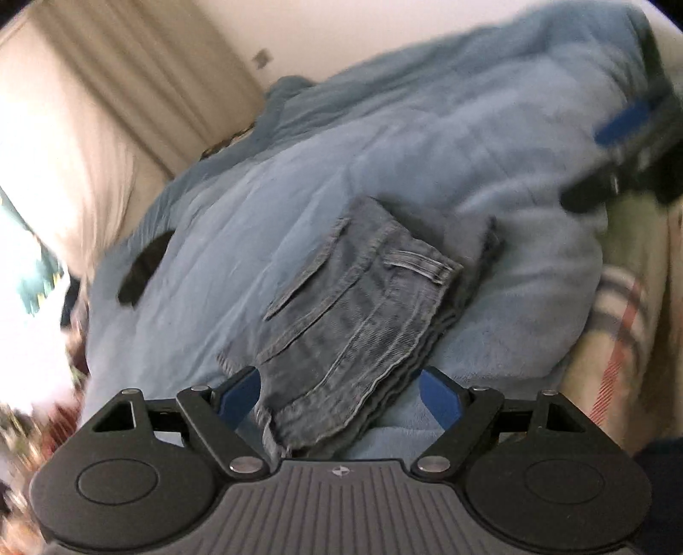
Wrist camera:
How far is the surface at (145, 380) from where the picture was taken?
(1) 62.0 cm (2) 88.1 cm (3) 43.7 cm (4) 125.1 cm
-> 3
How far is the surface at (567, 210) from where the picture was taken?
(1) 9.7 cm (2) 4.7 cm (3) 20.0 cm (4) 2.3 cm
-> 3
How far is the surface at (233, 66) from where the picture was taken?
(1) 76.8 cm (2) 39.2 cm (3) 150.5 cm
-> 3
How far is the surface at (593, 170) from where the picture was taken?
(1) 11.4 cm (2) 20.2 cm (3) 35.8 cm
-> 2
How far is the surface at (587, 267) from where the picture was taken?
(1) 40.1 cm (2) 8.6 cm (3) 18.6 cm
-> 3
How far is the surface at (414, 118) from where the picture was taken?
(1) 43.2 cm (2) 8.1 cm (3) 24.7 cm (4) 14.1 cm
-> 1
